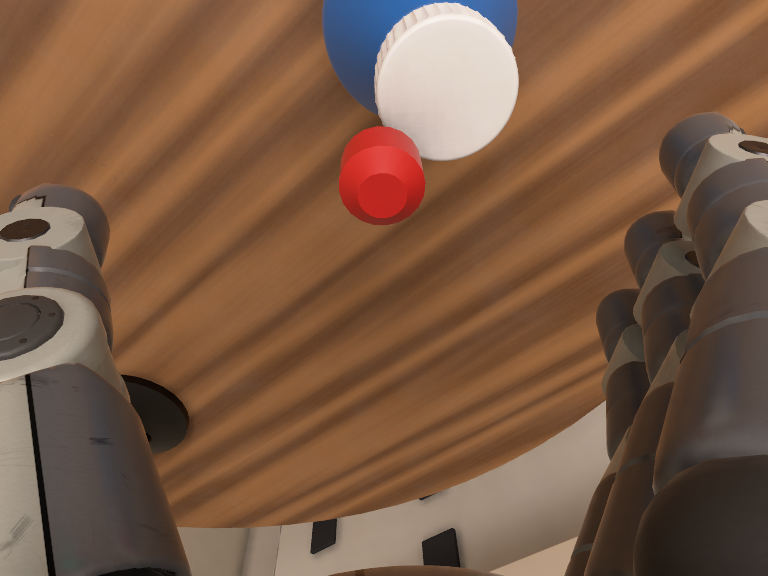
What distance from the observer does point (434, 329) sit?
1.467ft

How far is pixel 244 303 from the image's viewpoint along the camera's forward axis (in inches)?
16.75

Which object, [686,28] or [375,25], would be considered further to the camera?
[686,28]

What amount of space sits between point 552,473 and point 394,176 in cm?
65.2

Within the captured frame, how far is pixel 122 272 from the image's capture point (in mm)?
404

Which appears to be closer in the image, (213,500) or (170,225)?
(170,225)

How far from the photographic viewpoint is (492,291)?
1.389 feet

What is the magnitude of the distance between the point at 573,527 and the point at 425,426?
0.237 metres

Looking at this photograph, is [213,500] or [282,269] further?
[213,500]

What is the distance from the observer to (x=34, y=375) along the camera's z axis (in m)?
0.084

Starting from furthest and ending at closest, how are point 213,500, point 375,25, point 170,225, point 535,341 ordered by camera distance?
point 213,500
point 535,341
point 170,225
point 375,25

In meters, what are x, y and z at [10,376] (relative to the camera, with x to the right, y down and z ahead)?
(-0.063, 0.015, 0.085)

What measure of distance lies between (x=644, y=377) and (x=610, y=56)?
0.252m

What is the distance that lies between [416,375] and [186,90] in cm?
30.5

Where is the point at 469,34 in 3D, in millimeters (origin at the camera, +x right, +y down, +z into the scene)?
(18, -52, 105)

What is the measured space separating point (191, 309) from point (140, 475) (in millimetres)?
371

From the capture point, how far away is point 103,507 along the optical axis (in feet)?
0.227

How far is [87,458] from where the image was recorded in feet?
0.245

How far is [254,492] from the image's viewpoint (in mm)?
593

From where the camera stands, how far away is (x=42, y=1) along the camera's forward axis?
0.956 ft

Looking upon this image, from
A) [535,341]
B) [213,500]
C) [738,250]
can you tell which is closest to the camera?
[738,250]

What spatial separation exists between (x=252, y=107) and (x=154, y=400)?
29.8 cm

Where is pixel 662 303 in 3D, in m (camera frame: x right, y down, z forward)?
(0.068, 0.004, 0.125)
